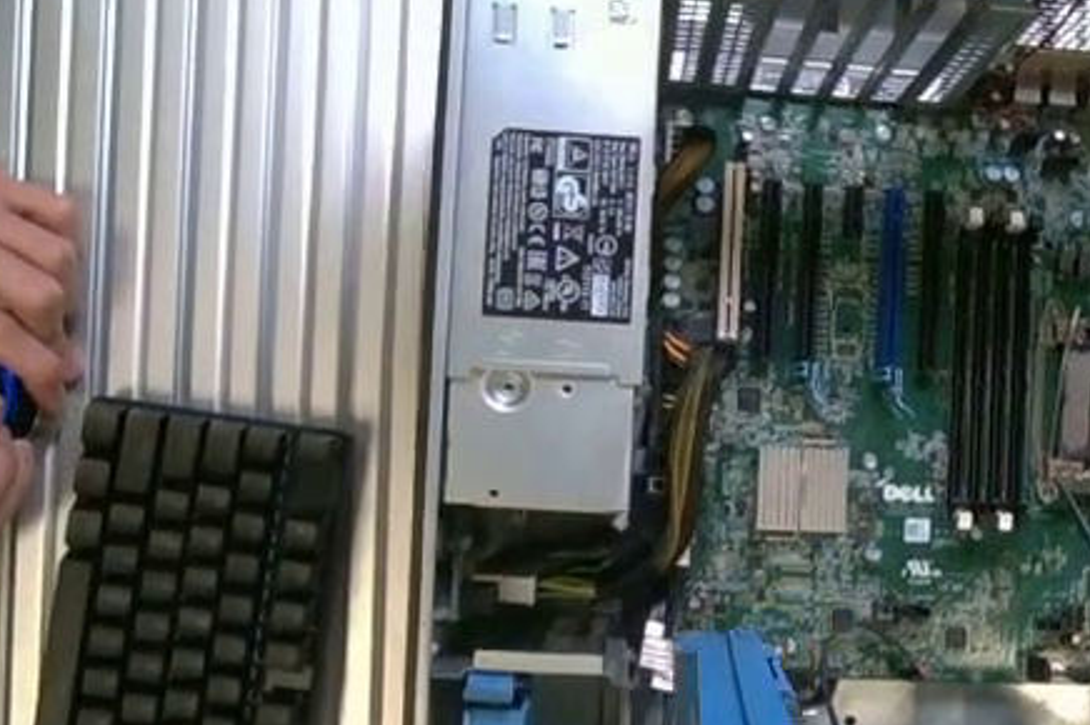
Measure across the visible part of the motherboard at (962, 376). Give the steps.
Actual size ≈ 28.8 cm
Endpoints: (962, 111), (962, 678)
Apparent size = 678 − 111 = 567 px
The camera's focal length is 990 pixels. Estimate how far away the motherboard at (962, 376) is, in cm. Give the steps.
Depth = focal length × actual size / apparent size = 990 × 28.8 / 567 = 50.3 cm
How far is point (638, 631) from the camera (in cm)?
43.3
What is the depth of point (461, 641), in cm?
35.4
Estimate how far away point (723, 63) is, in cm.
45.8
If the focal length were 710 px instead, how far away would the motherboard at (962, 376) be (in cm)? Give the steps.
Depth = focal length × actual size / apparent size = 710 × 28.8 / 567 = 36.1 cm
